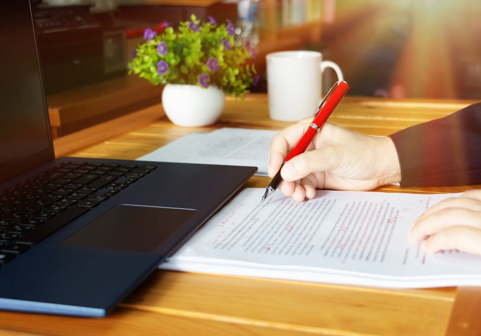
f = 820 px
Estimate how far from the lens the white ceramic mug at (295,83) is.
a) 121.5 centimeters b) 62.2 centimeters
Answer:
a) 121.5 centimeters
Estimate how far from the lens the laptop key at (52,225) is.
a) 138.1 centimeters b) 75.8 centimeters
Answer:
b) 75.8 centimeters
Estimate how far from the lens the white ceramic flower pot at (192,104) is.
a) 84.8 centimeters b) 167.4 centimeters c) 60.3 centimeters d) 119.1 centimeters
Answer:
d) 119.1 centimeters
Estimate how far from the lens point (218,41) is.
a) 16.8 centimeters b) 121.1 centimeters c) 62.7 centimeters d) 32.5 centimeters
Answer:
b) 121.1 centimeters
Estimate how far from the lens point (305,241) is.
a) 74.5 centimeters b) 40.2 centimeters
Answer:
a) 74.5 centimeters
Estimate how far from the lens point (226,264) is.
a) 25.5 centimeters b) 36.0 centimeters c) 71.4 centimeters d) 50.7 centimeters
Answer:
c) 71.4 centimeters
